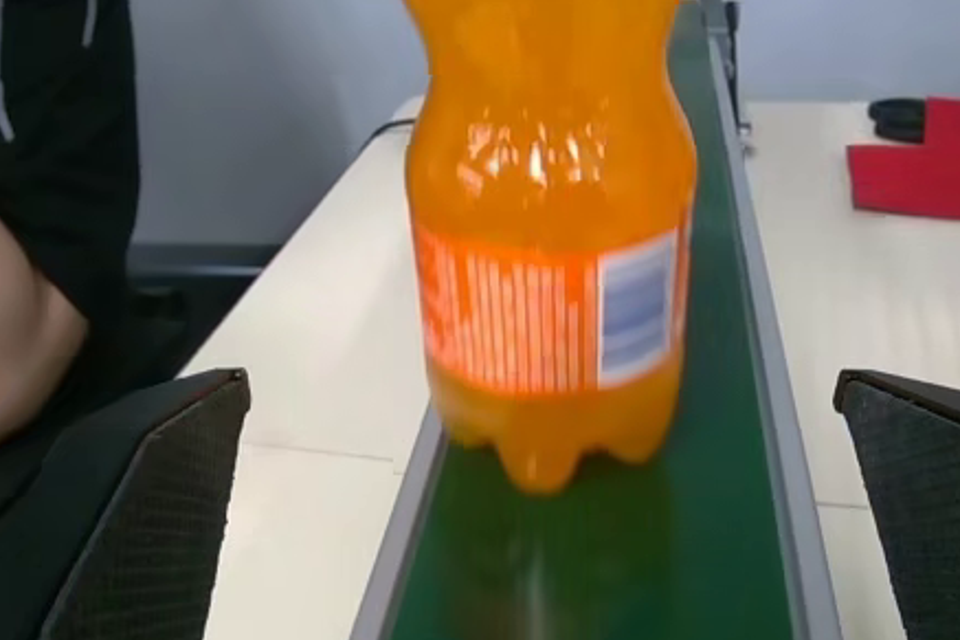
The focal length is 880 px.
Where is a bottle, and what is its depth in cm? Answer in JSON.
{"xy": [552, 234], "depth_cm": 17.1}
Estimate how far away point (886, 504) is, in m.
0.094
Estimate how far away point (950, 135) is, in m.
0.512
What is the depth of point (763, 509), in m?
0.183
